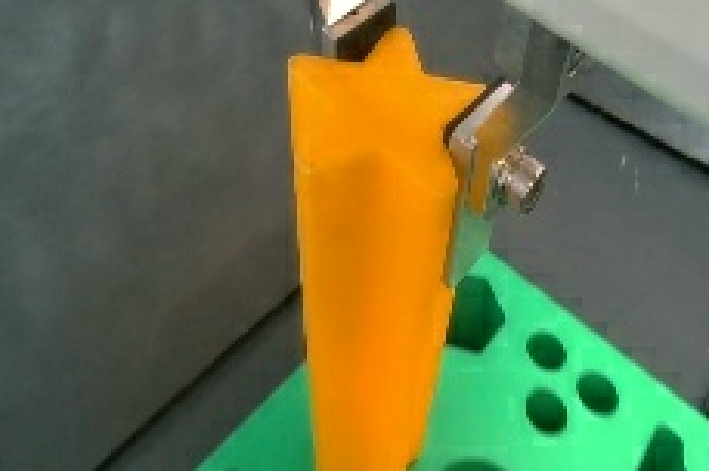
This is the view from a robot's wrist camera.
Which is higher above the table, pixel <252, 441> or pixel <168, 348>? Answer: pixel <252, 441>
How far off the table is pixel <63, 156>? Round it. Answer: approx. 10 cm
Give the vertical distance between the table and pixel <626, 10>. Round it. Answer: approx. 23 cm
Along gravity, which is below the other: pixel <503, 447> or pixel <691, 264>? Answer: pixel <691, 264>
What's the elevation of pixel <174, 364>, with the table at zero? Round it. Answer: approx. 2 cm
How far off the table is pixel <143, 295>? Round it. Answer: approx. 5 cm
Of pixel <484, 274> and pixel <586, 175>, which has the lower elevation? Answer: pixel <586, 175>
